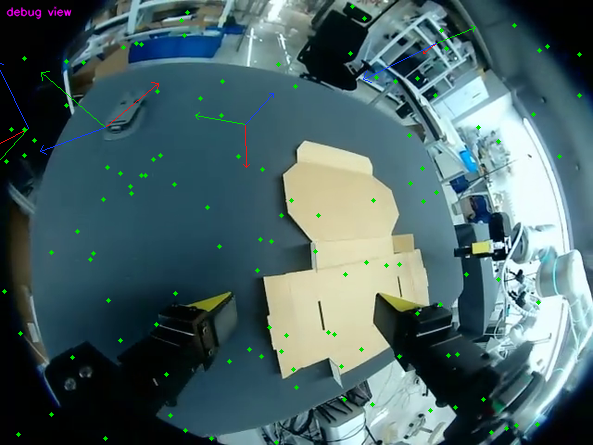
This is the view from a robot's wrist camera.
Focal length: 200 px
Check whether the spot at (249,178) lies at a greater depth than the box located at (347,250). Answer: No
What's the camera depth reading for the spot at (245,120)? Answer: 29.5 centimeters
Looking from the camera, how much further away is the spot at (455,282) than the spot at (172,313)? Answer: 44.7 centimeters
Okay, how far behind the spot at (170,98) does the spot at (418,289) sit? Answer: 14.2 centimeters
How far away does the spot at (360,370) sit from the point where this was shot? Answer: 26.4 centimeters
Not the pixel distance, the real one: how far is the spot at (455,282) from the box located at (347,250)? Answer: 51.9 centimeters
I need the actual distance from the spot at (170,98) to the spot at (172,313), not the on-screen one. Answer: 37.4 centimeters
